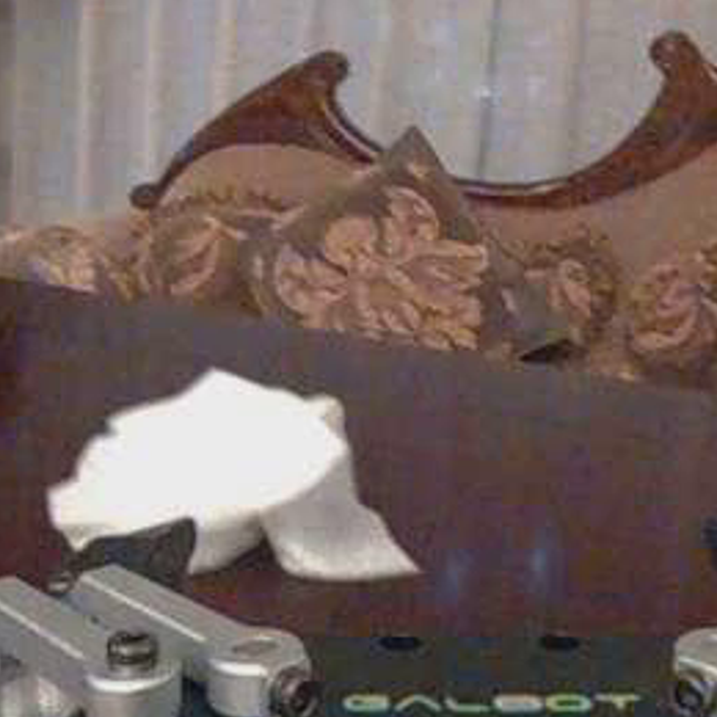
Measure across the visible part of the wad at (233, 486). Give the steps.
True size: about 5.1 cm
Edges: (229, 561), (241, 379)
Size in the image = sqrt((241 - 229)^2 + (561 - 379)^2) = 182 px
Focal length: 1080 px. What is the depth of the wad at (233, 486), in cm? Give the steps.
Depth = focal length * true size / size in the image = 1080 * 5.1 / 182 = 30.3 cm
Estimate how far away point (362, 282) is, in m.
1.46
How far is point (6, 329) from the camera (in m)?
0.49
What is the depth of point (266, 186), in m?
1.75
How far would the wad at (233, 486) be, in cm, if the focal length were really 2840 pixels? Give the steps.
Depth = focal length * true size / size in the image = 2840 * 5.1 / 182 = 79.6 cm
